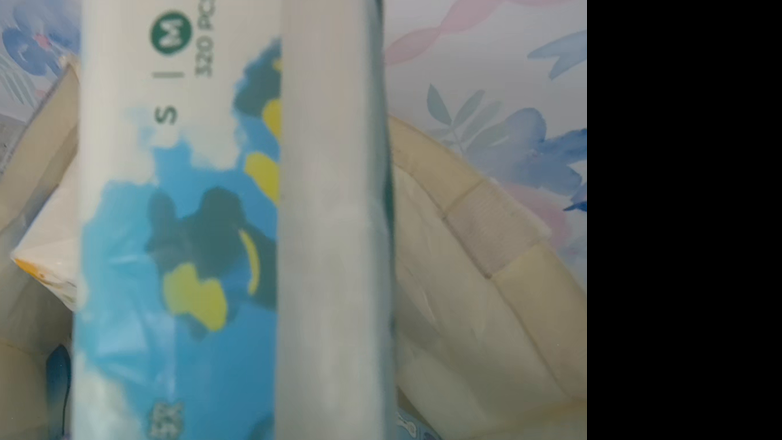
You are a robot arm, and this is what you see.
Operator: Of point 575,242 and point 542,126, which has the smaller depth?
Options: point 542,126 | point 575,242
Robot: point 542,126
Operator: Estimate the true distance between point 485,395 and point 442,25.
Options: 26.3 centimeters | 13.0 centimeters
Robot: 26.3 centimeters
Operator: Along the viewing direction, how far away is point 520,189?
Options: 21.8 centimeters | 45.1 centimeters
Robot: 45.1 centimeters
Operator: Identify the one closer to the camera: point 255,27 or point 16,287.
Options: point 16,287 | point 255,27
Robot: point 255,27
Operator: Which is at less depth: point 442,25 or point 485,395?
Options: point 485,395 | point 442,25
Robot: point 485,395
